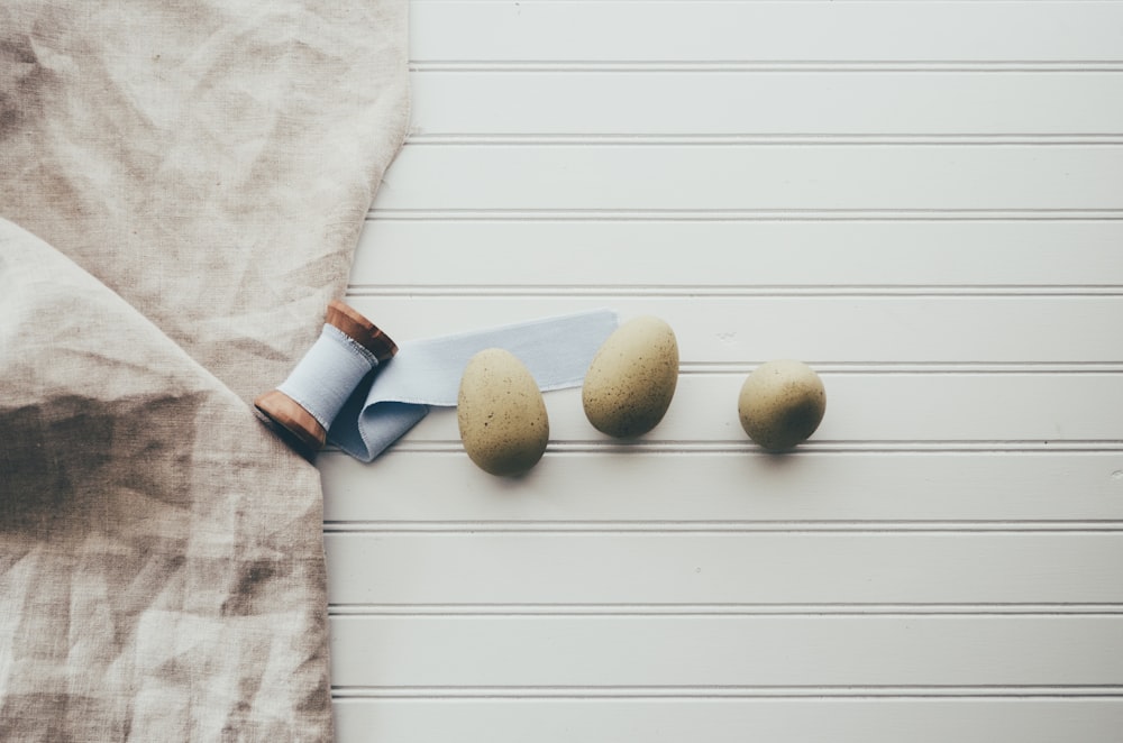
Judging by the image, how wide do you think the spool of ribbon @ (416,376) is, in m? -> It's about 0.066 metres across.
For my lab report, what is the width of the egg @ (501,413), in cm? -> Probably around 4.0 centimetres.
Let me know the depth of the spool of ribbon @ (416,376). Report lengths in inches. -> The spool of ribbon @ (416,376) sits about 19.2 inches away.
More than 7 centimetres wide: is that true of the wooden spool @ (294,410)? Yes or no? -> no
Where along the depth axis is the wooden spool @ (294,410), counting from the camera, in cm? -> Its depth is about 46.3 centimetres.
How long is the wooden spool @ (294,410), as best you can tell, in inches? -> 2.5 inches end to end.
